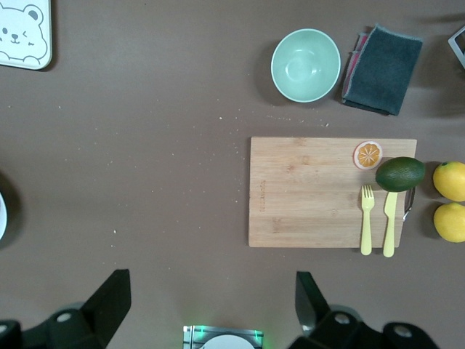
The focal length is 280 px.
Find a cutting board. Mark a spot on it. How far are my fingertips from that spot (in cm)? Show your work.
Where the fingertips would meet: pixel (215, 278), depth ~ 16.4 cm
Cutting board: pixel (307, 182), depth ~ 57.0 cm
Forward = object depth - fingertip depth = 57.0 - 16.4 = 40.6 cm
Right of the fingertips ~ 16.0 cm
Down from the fingertips ~ -4.7 cm
Distance = sqrt(forward**2 + right**2 + down**2) = sqrt(40.6**2 + 16.0**2 + (-4.7)**2) = 43.9 cm
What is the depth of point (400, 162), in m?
0.511
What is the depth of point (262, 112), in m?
0.551
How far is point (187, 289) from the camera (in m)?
0.650
